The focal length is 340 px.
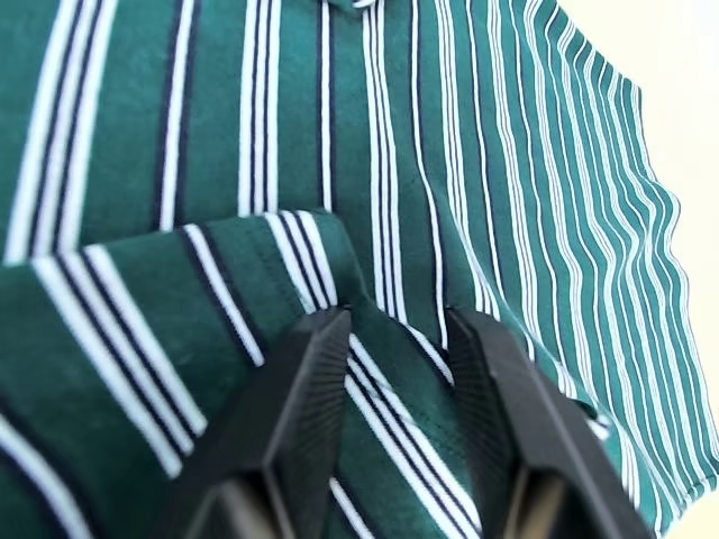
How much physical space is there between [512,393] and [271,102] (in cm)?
10.1

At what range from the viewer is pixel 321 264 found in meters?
0.097

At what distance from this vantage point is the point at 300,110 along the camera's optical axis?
0.107 meters

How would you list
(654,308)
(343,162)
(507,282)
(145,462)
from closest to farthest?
(145,462), (343,162), (507,282), (654,308)

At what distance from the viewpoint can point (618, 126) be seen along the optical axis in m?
0.262

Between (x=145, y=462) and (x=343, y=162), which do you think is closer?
(x=145, y=462)

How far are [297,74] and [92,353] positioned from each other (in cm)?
9.6

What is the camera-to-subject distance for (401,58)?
139mm

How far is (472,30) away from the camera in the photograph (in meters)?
0.172

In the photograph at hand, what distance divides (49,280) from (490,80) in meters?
0.195

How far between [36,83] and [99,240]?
0.126 feet

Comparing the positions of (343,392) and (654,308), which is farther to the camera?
(654,308)

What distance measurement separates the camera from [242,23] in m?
0.100

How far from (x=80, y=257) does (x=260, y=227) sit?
1.49 inches

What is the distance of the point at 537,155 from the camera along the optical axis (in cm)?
19.0

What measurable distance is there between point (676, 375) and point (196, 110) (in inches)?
12.16

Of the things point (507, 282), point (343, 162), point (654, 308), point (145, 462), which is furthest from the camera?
point (654, 308)

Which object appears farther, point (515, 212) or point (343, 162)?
point (515, 212)

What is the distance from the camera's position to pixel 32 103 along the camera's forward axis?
0.245 ft

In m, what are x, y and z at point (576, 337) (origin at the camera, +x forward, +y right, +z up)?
(0.179, 0.110, -0.025)

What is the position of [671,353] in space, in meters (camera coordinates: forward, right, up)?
(0.232, 0.208, -0.044)

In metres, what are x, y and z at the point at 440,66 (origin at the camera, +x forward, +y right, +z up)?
(0.153, 0.033, 0.100)

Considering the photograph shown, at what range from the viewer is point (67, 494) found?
64 millimetres
